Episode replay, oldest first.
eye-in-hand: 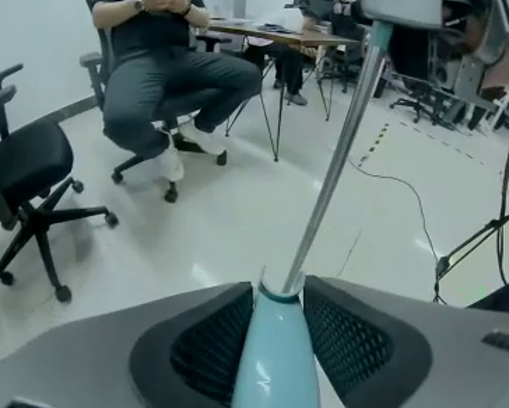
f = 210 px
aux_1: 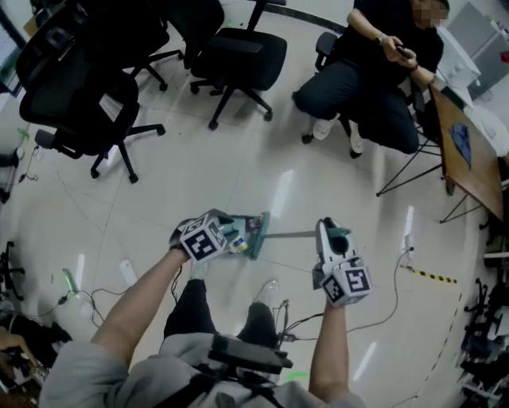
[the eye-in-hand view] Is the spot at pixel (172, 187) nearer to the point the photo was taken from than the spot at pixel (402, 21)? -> Nope.
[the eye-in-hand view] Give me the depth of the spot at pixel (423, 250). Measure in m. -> 0.912 m.
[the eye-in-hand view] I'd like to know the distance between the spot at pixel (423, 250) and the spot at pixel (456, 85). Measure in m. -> 1.101 m.
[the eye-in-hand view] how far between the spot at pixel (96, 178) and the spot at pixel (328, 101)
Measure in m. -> 2.260 m.
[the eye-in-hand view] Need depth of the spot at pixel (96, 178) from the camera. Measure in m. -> 1.125 m.
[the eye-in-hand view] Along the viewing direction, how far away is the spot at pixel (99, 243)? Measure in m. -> 0.866 m.
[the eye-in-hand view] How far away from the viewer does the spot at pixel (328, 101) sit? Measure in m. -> 2.094 m.
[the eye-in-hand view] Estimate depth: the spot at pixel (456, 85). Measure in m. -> 0.132 m.
